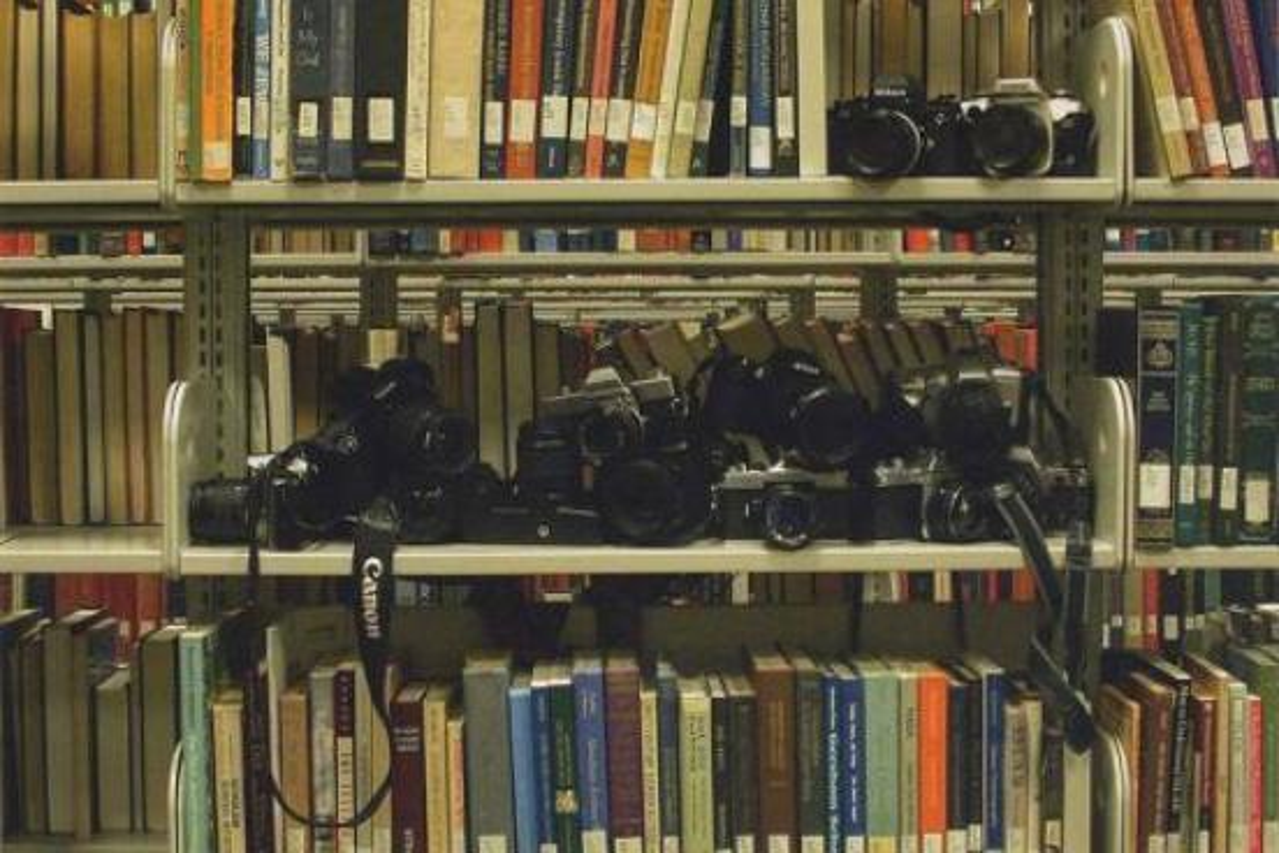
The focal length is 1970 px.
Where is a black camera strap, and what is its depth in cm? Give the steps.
Location: (364, 629)
Edges: (276, 457), (327, 828)
Apparent size = sqrt((327 - 276)**2 + (828 - 457)**2) = 374 px
True size ~ 34.0 cm
Depth = focal length * true size / apparent size = 1970 * 34.0 / 374 = 179.1 cm
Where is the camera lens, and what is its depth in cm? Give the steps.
Location: (830, 427)
Edges: (828, 388), (832, 467)
Apparent size = sqrt((832 - 828)**2 + (467 - 388)**2) = 79 px
True size ~ 7.3 cm
Depth = focal length * true size / apparent size = 1970 * 7.3 / 79 = 182.0 cm
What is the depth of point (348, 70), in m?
1.794
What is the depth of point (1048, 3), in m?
1.997
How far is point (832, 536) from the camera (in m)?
1.856
